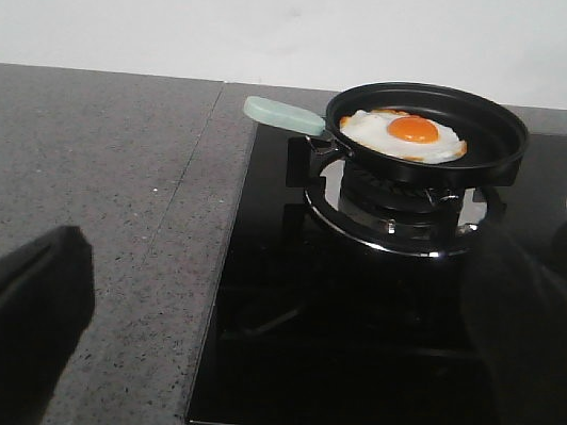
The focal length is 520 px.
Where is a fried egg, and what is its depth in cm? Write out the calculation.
Pixel: (406, 135)
Edges: (341, 119), (465, 150)
Size in the image = √((465 − 341)² + (150 − 119)²) = 128 px
True size ≈ 10.8 cm
Distance = focal length × true size / size in the image = 520 × 10.8 / 128 = 43.9 cm
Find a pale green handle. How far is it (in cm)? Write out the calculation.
Pixel: (285, 114)
Edges: (243, 105), (325, 127)
Size in the image = √((325 − 243)² + (127 − 105)²) = 85 px
True size ≈ 6.4 cm
Distance = focal length × true size / size in the image = 520 × 6.4 / 85 = 39.2 cm
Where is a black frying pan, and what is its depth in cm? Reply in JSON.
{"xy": [491, 141], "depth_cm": 46.3}
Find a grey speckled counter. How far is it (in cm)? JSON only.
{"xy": [82, 167], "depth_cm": 50.2}
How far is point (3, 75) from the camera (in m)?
0.69
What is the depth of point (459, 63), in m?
0.71
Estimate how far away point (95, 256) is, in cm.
39.3
